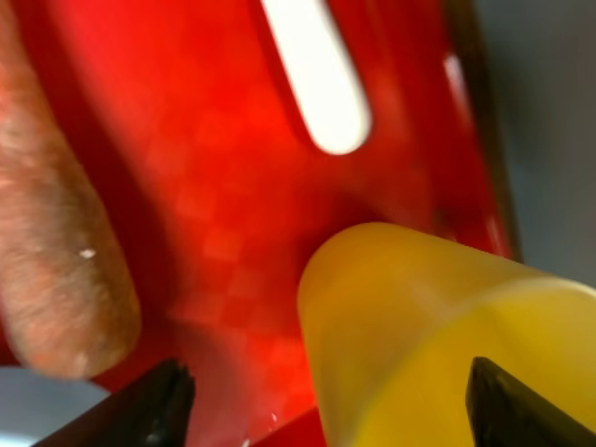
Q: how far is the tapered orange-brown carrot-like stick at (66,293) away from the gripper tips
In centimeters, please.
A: approx 7.7 centimeters
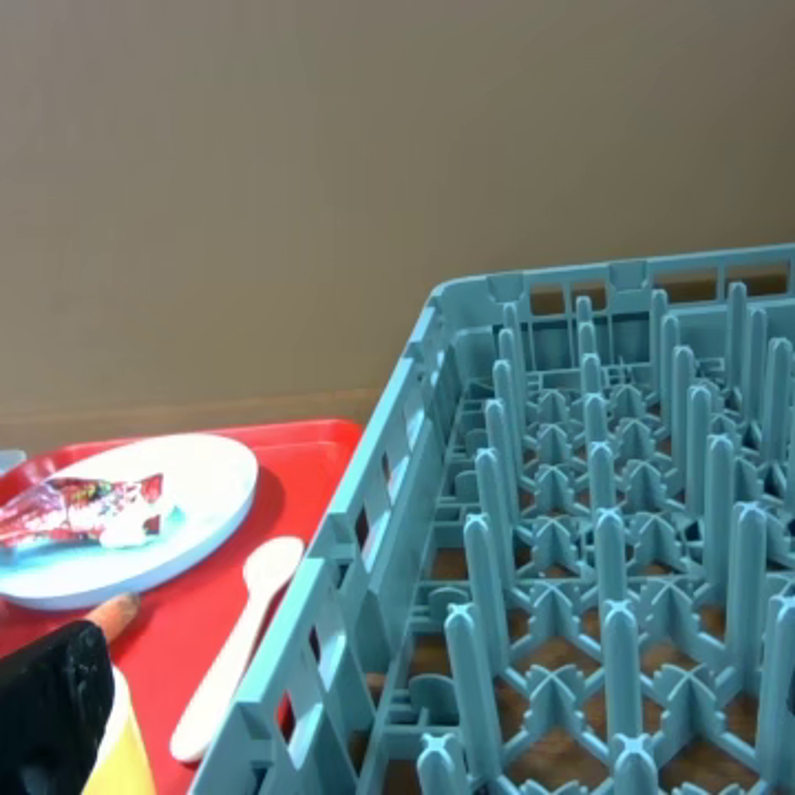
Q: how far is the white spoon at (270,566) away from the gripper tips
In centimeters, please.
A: approx 34.8 centimeters
